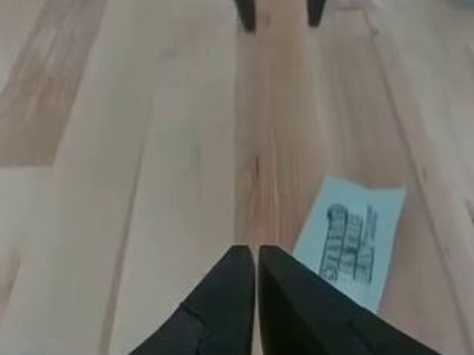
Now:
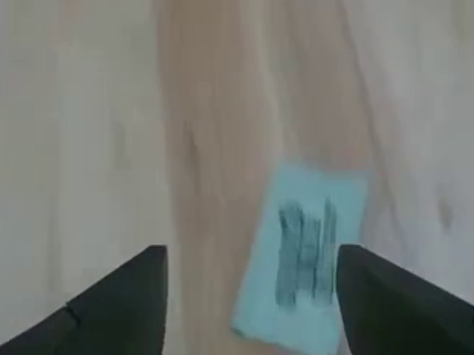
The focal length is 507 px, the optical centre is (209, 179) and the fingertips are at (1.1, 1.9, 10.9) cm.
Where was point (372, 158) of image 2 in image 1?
[410, 179]
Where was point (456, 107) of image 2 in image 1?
out of view
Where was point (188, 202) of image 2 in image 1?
[247, 199]
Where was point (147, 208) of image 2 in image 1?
[211, 201]
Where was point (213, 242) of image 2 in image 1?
[265, 228]
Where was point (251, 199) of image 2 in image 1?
[303, 202]
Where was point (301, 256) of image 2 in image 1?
[345, 242]
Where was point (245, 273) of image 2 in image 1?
[292, 251]
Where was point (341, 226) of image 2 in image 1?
[381, 224]
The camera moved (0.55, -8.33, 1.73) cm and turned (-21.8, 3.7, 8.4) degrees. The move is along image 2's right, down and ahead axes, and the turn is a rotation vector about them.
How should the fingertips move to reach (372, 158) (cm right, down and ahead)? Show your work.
In image 1: (410, 179)
Lens distortion: small
Without the rotation = (410, 179) rotated by (21.8, -3.7, -8.4) degrees = (371, -51)
Disparity in y = -51 − 158 = -209 px
Pixels from centre = -51 − 179 = -230 px
Depth = (focal length × move down − pixels from centre × move ahead) ÷ disparity = (507 × (-8.33) − (-230) × 1.73) ÷ (-209) = (-4223.31 − (-397.9)) ÷ (-209) = -3825.41 ÷ (-209) = 18.3 cm
Right of the camera = (x − centre x) × depth ÷ focal length = (372 − 209) × 18.3 ÷ 507 = 5.9 cm
Down from the camera = (y − centre y) × depth ÷ focal length = (158 − 179) × 18.3 ÷ 507 = -0.8 cm
Offset = (right, down, depth) − fingertips = (5.9, -0.8, 18.3) − (1.1, 1.9, 10.9) = (4.8, -2.7, 7.4) cm
Between the fingers? no
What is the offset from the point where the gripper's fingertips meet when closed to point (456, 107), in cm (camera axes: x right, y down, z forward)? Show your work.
In image 1: out of view, so can't triangulate
Depth by eye ≈ 19.0 cm
Right of the camera = (x − centre x) × depth ÷ focal length = (456 − 209) × 19.0 ÷ 507 = 9.3 cm
Down from the camera = (y − centre y) × depth ÷ focal length = (107 − 179) × 19.0 ÷ 507 = -2.7 cm
Offset = (right, down, depth) − fingertips = (9.3, -2.7, 19.0) − (1.1, 1.9, 10.9) = (8.2, -4.6, 8.1) cm
Between the fingers? no
